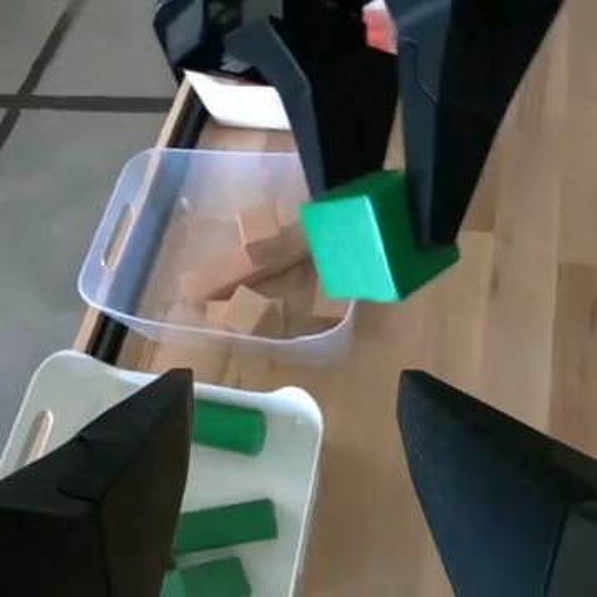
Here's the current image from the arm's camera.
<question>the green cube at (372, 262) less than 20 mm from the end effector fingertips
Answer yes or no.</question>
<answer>no</answer>
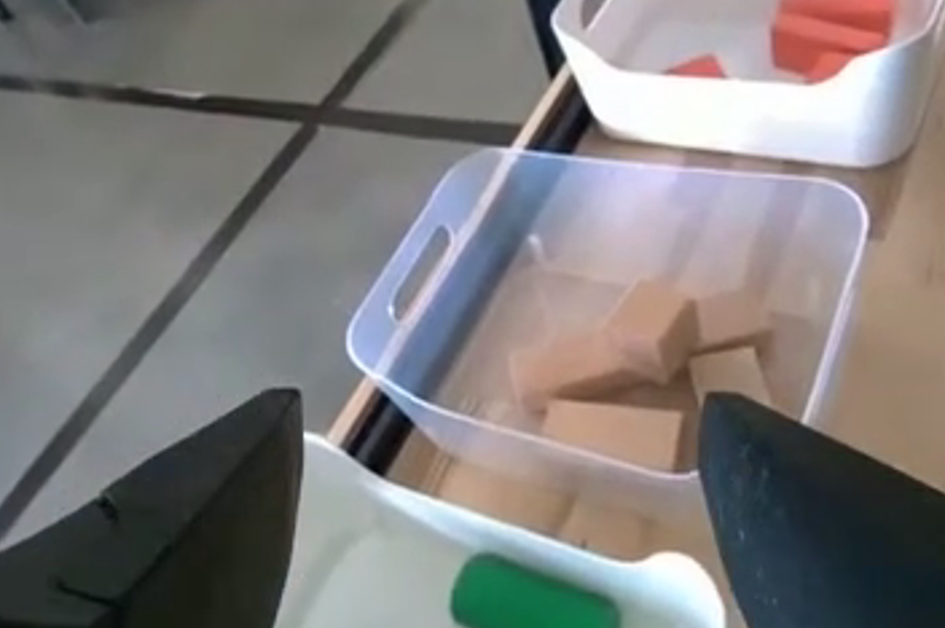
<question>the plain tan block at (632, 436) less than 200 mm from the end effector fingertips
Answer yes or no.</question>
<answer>no</answer>
